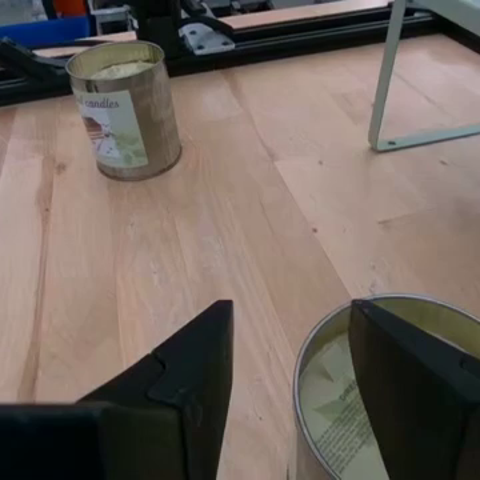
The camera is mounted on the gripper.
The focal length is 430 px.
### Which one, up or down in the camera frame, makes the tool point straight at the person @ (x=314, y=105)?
not in this picture

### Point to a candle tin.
(x=336, y=400)

